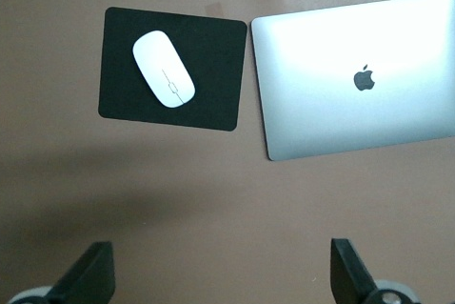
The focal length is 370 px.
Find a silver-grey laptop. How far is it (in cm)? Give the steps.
Pixel: (357, 76)
Opposite edges: (353, 6), (372, 146)
Apparent size = sqrt((372 - 353)^2 + (146 - 6)^2) = 141 px
True size ≈ 20.6 cm
Distance = focal length * true size / apparent size = 370 * 20.6 / 141 = 54.1 cm
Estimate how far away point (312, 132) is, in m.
0.55
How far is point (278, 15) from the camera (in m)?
0.53
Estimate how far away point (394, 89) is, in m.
0.54
